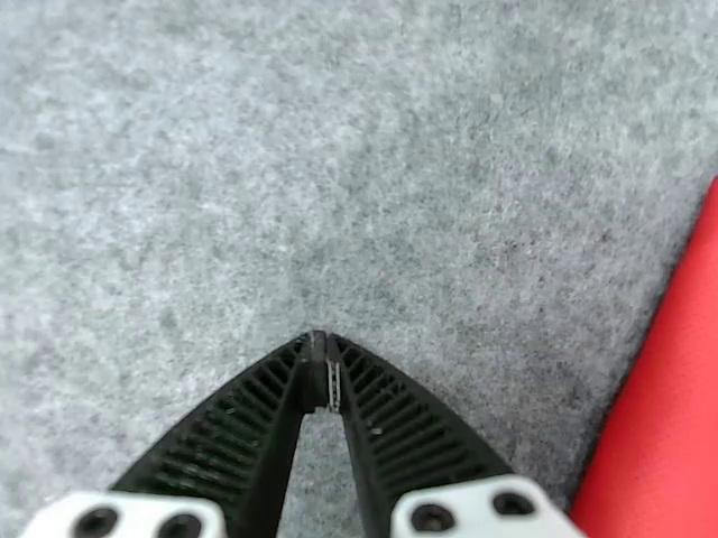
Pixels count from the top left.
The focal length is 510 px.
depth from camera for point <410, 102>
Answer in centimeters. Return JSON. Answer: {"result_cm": 12.4}
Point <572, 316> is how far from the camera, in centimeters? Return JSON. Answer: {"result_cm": 13.4}
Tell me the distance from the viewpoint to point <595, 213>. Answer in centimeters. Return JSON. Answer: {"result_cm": 13.3}
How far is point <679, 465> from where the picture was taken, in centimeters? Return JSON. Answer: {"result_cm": 11.8}
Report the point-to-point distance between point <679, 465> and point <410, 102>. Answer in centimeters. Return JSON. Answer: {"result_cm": 10.6}
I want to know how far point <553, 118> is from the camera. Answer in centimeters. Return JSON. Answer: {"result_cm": 12.9}
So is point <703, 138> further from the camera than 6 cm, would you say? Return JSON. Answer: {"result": true}
